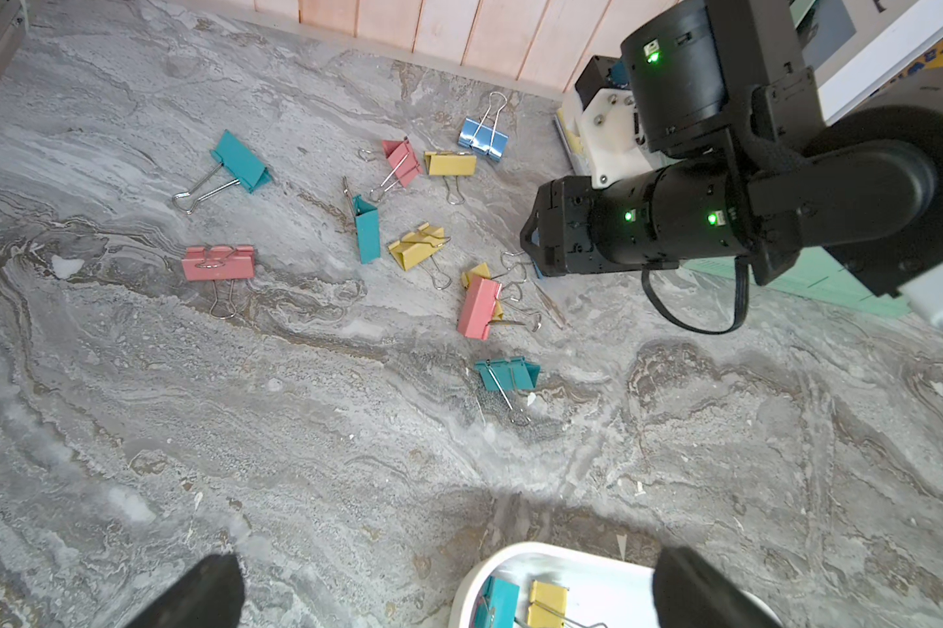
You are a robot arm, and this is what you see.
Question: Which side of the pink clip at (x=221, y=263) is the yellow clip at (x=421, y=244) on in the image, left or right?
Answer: right

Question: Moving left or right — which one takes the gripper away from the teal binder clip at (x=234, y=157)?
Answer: right

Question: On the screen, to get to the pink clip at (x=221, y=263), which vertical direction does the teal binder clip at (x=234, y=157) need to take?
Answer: down

